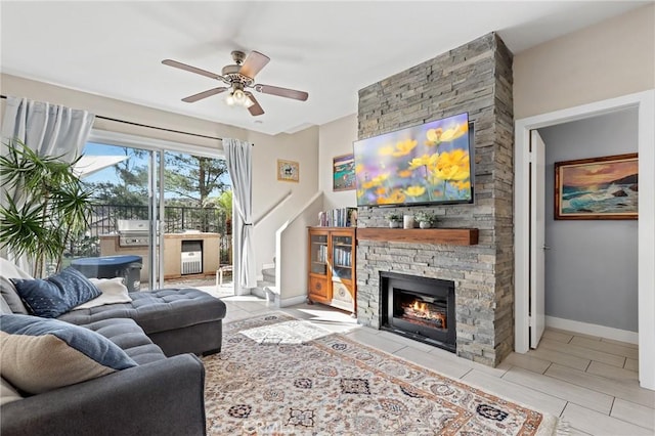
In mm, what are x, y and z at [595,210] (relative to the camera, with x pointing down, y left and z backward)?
(-77, -2691, -3193)

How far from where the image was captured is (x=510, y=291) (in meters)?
2.78

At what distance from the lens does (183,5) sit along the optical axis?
2191mm

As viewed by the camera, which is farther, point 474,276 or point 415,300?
point 415,300

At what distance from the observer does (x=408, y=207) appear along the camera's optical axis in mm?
3115

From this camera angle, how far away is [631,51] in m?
2.29

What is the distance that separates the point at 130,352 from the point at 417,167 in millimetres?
2495

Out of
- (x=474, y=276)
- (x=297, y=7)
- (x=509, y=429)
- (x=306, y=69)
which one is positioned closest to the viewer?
(x=509, y=429)

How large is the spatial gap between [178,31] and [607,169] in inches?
161

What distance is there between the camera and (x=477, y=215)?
8.64ft

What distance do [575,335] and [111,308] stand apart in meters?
4.23

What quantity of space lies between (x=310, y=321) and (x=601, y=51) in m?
3.56

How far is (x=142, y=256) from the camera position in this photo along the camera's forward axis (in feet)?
13.7

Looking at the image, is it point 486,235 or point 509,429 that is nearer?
point 509,429

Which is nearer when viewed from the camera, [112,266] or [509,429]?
[509,429]

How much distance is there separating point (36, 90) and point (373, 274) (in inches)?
162

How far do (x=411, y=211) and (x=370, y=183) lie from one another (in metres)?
0.51

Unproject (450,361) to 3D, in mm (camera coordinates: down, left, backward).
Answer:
(1180, -1012, -2605)

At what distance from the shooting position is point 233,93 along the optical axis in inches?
107

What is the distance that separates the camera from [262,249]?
5.21m

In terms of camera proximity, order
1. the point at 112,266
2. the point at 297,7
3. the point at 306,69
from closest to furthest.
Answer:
the point at 297,7
the point at 306,69
the point at 112,266

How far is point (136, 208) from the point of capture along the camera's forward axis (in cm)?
413

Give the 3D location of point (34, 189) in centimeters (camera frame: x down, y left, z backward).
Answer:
(-27, 277, -300)
